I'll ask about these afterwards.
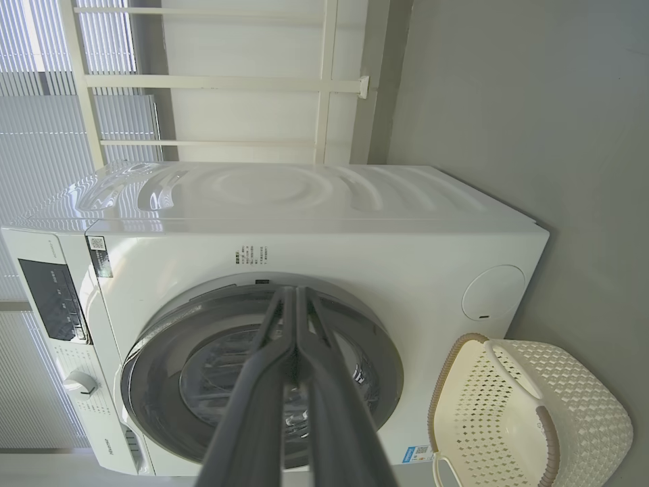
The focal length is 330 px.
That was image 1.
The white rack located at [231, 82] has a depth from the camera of 0.94 metres.
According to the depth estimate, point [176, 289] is 0.42 metres from the camera.
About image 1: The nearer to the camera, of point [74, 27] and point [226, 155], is point [74, 27].
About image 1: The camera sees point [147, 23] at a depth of 0.84 metres.
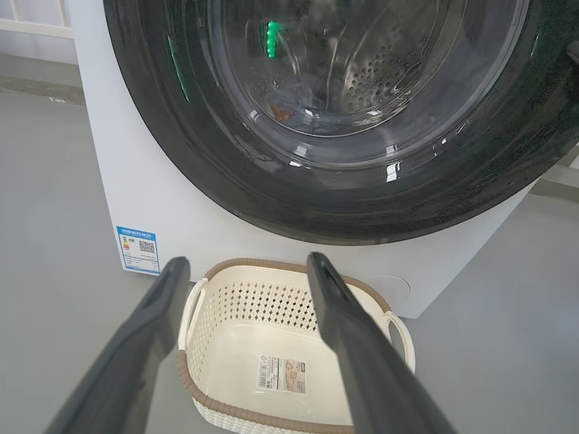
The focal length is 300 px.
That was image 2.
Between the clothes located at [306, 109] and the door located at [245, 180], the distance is 0.11 metres.
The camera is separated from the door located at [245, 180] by 0.35 metres.
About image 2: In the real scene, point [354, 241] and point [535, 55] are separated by 0.26 metres, point to point.
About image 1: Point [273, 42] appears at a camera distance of 0.96 metres.
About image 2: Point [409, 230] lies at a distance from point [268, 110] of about 0.23 metres.
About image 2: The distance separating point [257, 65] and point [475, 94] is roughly 0.23 metres.
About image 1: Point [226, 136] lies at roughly 1.00 metres from the camera.
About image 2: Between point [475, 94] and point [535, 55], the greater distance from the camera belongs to point [475, 94].
